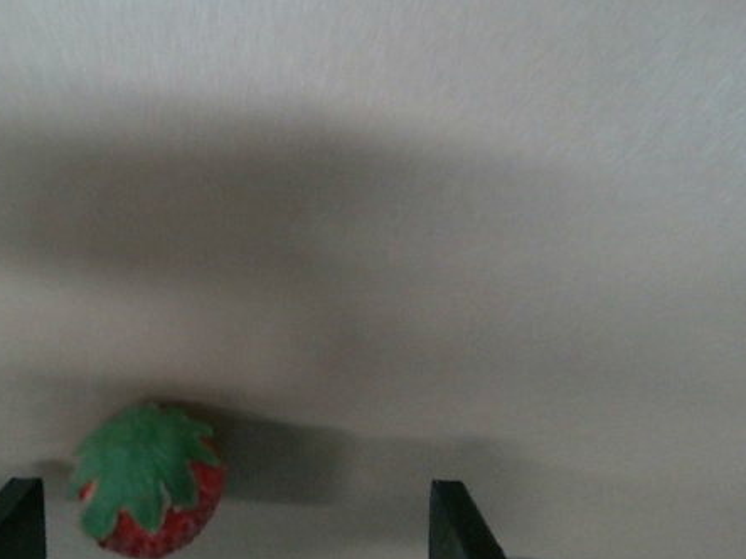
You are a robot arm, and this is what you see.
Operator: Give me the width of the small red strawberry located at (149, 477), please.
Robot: about 28 mm
